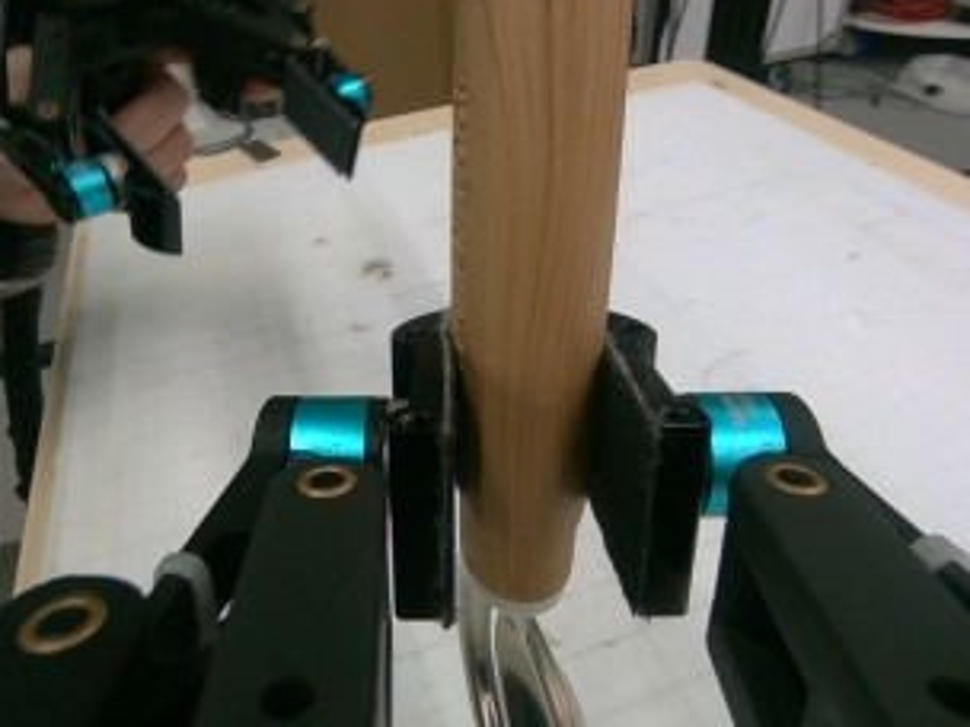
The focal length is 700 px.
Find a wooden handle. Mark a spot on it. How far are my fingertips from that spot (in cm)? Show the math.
Where the fingertips would meet: at (502, 383), depth ≈ 11.2 cm
Wooden handle: at (544, 11), depth ≈ 7.3 cm
Forward = object depth - fingertip depth = 7.3 - 11.2 = -3.9 cm
Right of the fingertips ≈ 0.1 cm
Down from the fingertips ≈ -4.2 cm
Total distance = √(forward² + right² + down²) = √((-3.9)² + 0.1² + (-4.2)²) = 5.7 cm
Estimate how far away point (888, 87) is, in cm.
225.2
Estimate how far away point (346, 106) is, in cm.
23.0
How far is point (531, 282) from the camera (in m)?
0.082
